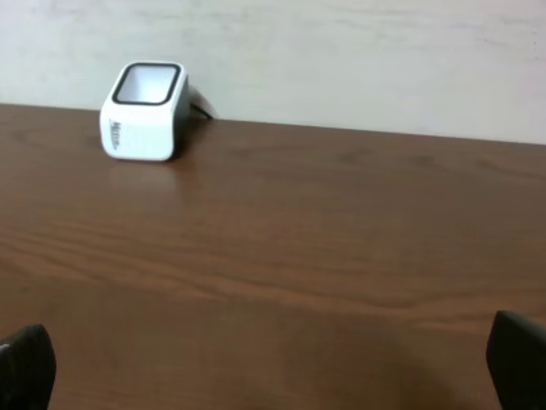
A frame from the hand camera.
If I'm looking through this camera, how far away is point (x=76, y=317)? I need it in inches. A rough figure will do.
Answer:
It's about 12 in away.
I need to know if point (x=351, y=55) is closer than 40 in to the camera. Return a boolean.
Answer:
true
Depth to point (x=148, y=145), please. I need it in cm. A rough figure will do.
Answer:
Estimated at 49 cm.
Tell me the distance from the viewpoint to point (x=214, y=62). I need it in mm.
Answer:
It's roughly 570 mm from the lens.
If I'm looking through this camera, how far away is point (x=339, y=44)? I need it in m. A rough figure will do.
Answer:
About 0.53 m from the camera.
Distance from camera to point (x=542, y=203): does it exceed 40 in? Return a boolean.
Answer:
false
